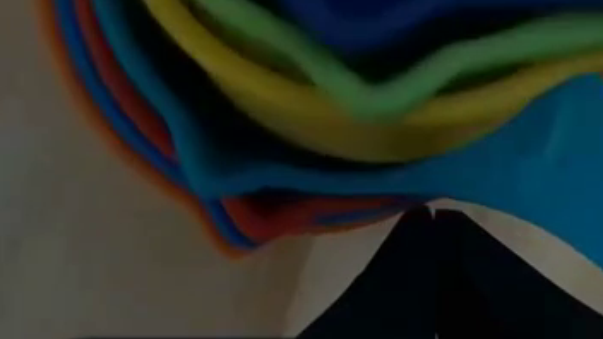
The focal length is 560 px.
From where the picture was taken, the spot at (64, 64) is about 5.3 in away.
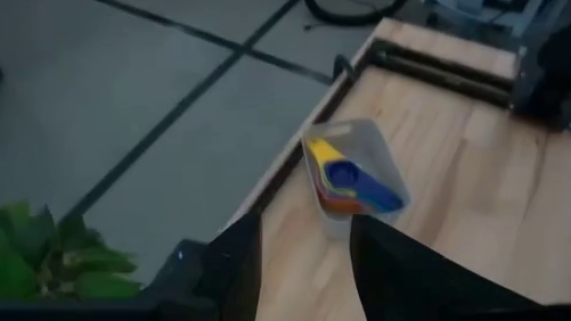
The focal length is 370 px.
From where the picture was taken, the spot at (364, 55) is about 34.8 in away.
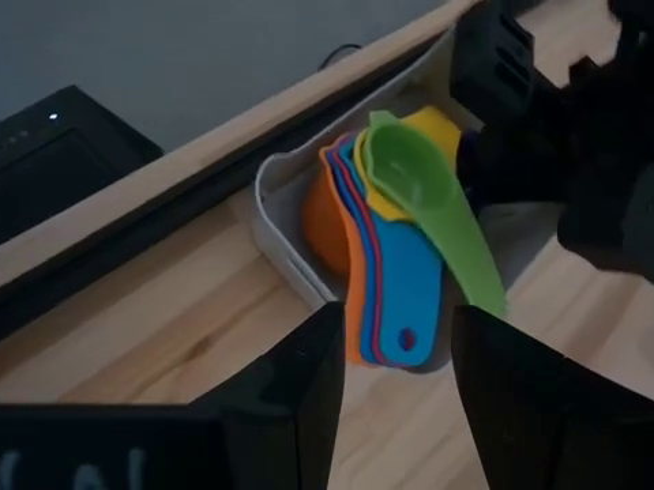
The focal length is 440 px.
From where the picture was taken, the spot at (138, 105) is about 47.3 in away.
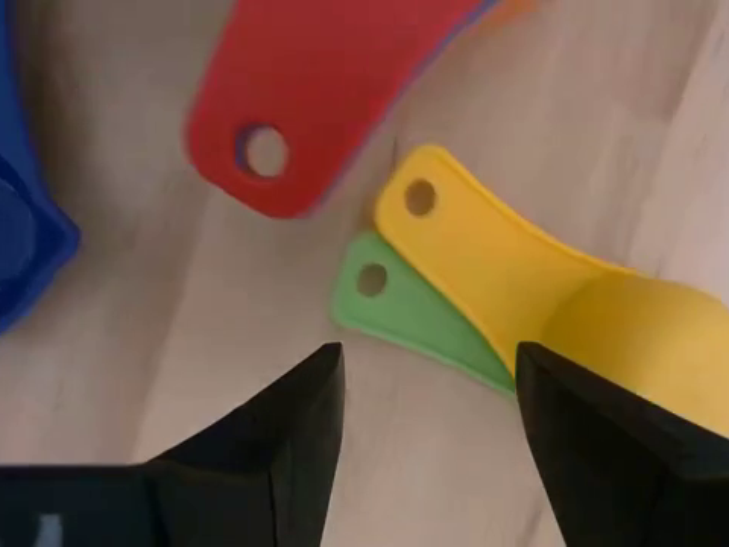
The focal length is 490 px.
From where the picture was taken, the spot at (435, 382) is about 6.2 in away.
